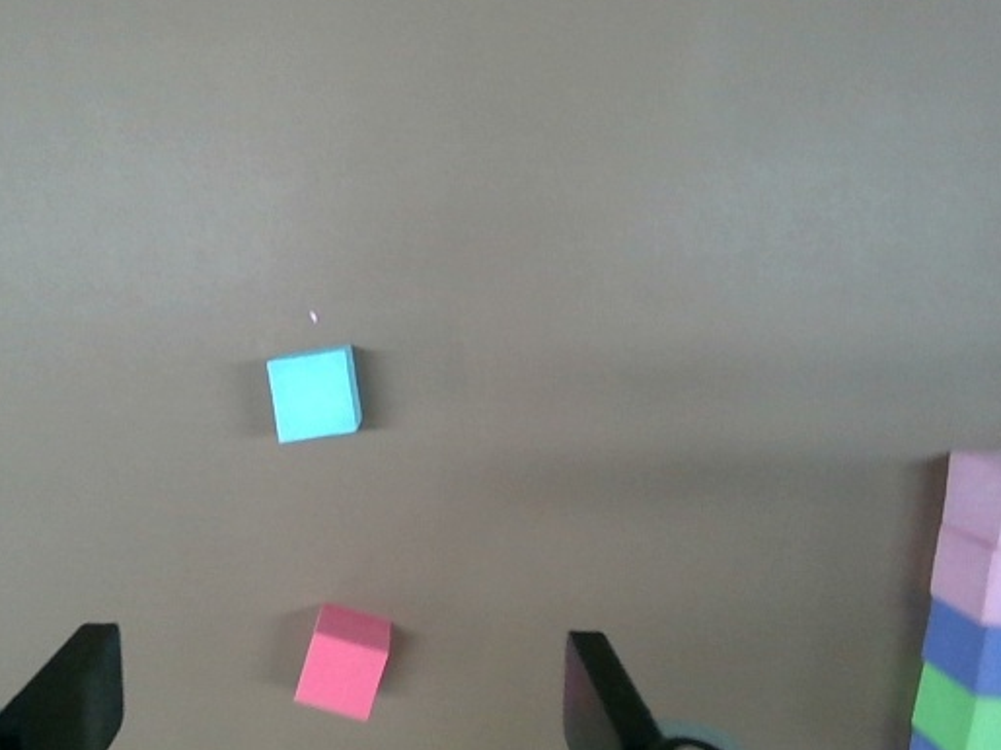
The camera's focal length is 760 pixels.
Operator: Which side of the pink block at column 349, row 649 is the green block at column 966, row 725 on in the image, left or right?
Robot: right
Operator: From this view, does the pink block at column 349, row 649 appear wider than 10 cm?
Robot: no
